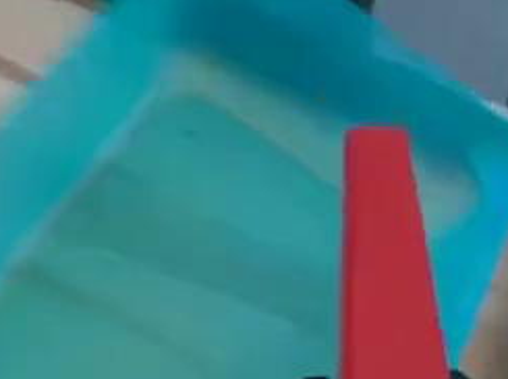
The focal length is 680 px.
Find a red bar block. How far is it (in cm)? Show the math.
Location: (380, 309)
Edge pixels: (341, 339), (443, 342)
Apparent span = √((443 - 341)² + (342 - 339)²) = 102 px
Real span ≈ 1.4 cm
Depth = focal length · real span / apparent span = 680 · 1.4 / 102 = 9.3 cm
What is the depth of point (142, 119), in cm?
25.4
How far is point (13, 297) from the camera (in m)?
0.212
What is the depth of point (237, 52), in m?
0.264
